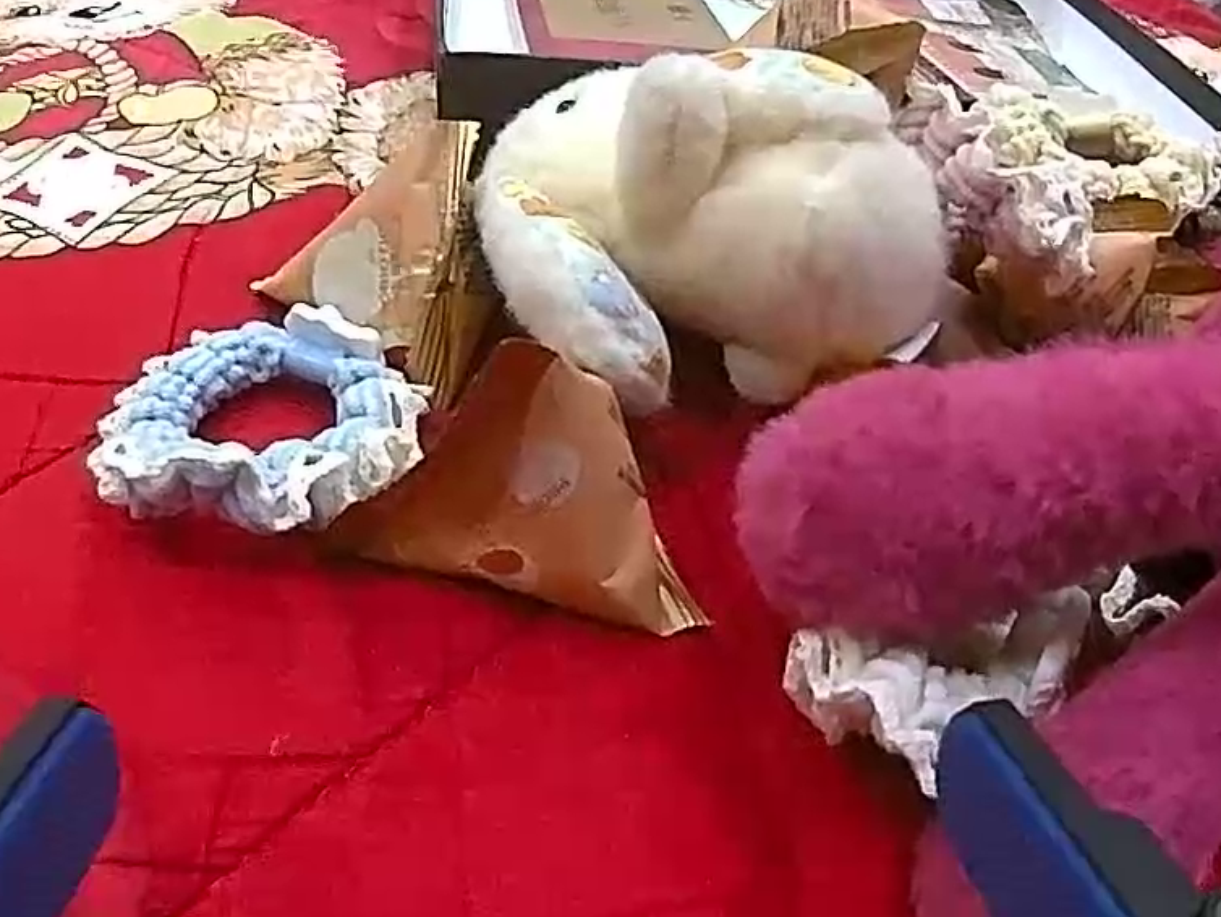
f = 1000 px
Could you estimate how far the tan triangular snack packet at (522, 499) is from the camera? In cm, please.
It's roughly 15.4 cm from the lens.
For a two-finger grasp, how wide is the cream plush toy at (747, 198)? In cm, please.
About 8.4 cm across.
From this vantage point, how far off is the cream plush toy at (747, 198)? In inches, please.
It's about 6.6 in away.
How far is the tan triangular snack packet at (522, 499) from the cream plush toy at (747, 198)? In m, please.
The distance is about 0.066 m.
